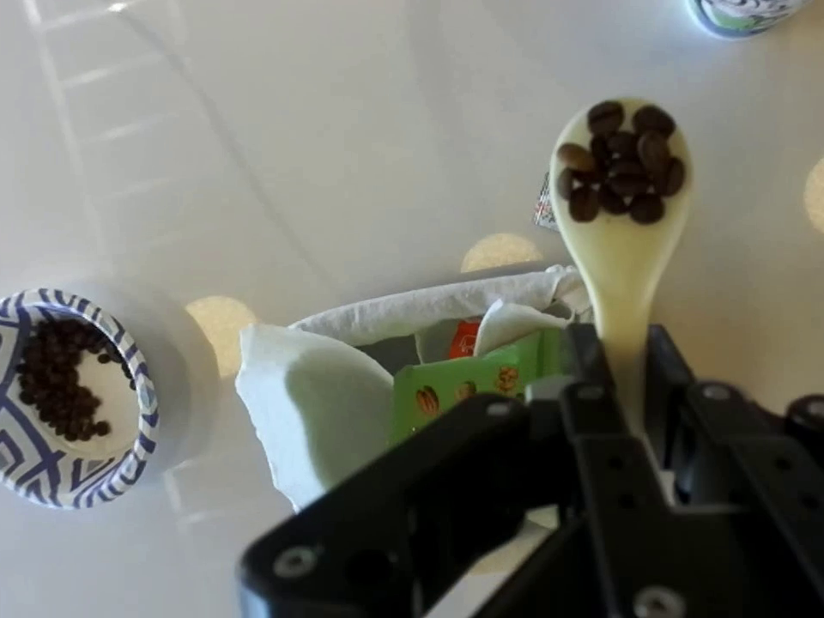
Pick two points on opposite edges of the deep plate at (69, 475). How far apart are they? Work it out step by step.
Real size: about 14.7 cm
Edge pixels: (21, 293), (92, 505)
Size in pixels = sqrt((92 - 21)^2 + (505 - 293)^2) = 224 px
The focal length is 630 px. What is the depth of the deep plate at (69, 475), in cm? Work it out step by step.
Depth = focal length * real size / size in pixels = 630 * 14.7 / 224 = 41.3 cm
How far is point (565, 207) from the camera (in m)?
0.164
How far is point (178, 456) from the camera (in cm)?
45.1
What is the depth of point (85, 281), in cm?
44.4
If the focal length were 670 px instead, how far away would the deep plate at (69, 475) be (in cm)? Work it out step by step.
Depth = focal length * real size / size in pixels = 670 * 14.7 / 224 = 44.0 cm
